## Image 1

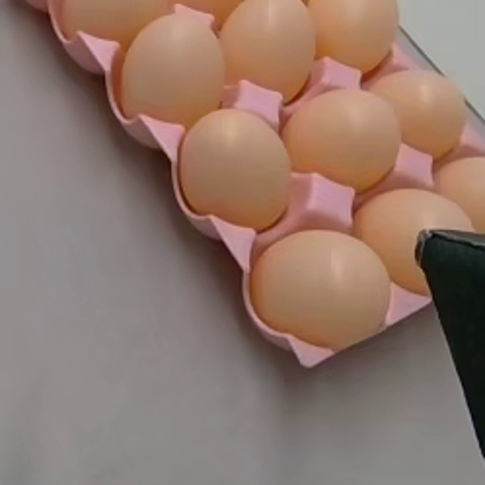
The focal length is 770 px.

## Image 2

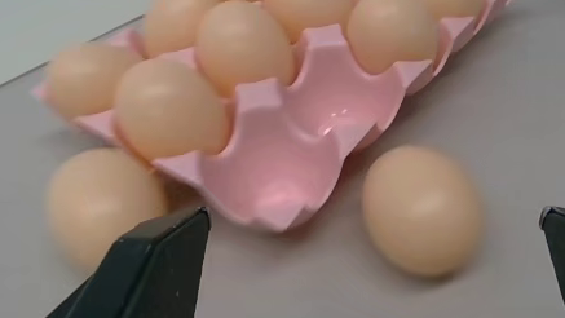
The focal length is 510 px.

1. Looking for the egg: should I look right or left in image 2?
right
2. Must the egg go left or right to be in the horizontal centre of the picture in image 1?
left
